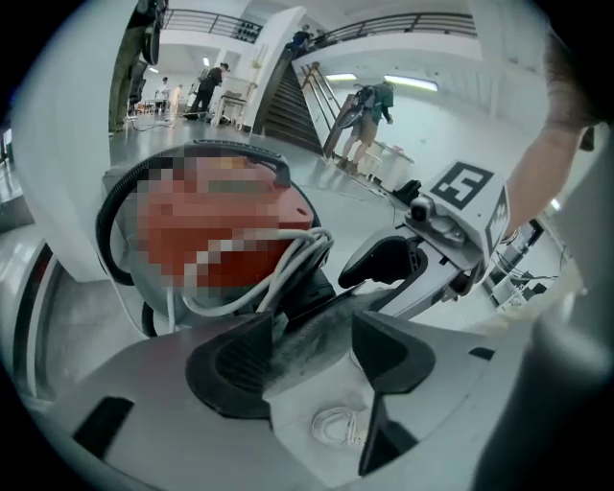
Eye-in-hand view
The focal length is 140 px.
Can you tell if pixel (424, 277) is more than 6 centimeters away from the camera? yes
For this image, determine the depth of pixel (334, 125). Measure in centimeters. 207.2 centimeters
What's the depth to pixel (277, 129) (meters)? 1.915 meters
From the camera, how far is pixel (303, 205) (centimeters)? 15.8 centimeters
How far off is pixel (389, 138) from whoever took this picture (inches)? 97.8 inches
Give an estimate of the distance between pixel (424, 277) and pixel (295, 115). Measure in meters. 3.297 meters
